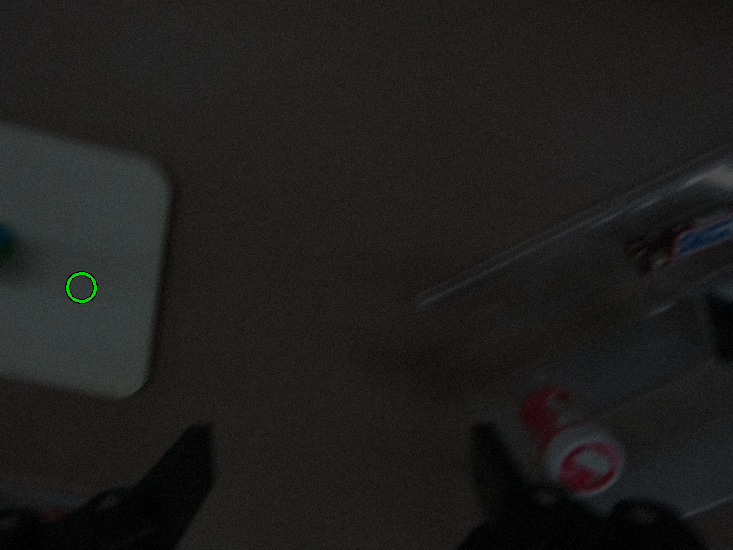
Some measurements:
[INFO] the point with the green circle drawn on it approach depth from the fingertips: 31 cm
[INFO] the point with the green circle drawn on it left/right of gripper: left
